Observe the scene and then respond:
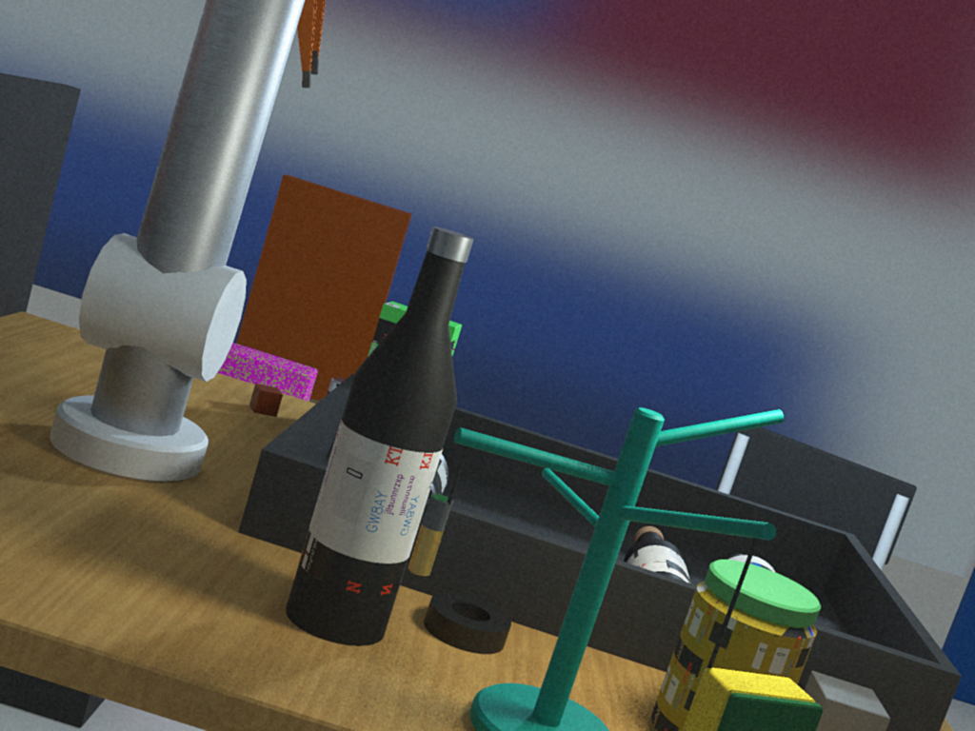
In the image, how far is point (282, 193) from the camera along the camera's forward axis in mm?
4422

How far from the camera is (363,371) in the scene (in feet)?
2.804

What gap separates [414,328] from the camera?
33.38 inches

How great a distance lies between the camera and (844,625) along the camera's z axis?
1273 millimetres

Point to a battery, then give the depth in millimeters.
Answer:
(429, 535), 752 millimeters

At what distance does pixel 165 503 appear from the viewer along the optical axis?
1033 millimetres

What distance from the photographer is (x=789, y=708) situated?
65.4 centimetres

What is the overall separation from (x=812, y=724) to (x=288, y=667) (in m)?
0.342

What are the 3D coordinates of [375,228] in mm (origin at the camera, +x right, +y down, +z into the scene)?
(-407, -497, 4425)

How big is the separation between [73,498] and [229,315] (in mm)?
218

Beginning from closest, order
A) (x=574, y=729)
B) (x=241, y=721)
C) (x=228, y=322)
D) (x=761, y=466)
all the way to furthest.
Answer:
(x=241, y=721) < (x=574, y=729) < (x=228, y=322) < (x=761, y=466)

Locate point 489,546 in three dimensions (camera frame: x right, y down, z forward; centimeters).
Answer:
(0.2, 14.9, 100.2)

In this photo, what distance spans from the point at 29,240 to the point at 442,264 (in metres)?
0.826

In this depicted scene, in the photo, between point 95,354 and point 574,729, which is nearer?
point 574,729

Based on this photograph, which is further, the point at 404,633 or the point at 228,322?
the point at 228,322

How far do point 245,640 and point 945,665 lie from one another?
22.54 inches

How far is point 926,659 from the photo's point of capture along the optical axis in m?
1.033

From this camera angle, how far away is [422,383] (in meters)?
0.841
